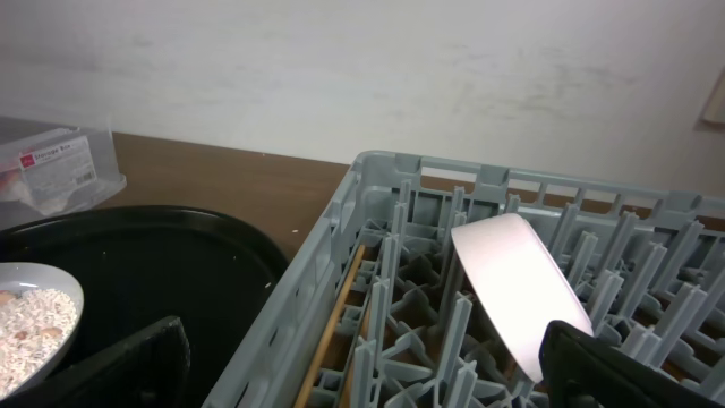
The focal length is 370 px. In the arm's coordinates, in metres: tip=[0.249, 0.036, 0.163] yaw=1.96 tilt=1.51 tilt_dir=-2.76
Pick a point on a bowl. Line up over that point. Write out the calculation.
Bowl: pixel (522, 289)
Going straight down, the gripper lands: below the image
Gap right in the image ≈ 0.105 m
Gap up in the image ≈ 0.108 m
Image right, in the arm's axes = (cos(yaw), sin(yaw)) = (cos(1.96), sin(1.96)) = (-0.379, 0.925)
Image up, in the arm's axes = (-sin(yaw), cos(yaw)) = (-0.925, -0.379)
Move = gap right × image right + gap up × image up = 0.105 × (-0.379, 0.925) + 0.108 × (-0.925, -0.379) = (-0.140, 0.056) m
New position = tip + move = (0.249, 0.036) + (-0.140, 0.056) = (0.109, 0.092) m
Length of the move = √((-0.140)² + 0.056²) = 0.151 m
Already lined up (within 0.02 m)? 0.151 ≥ 0.02, so no
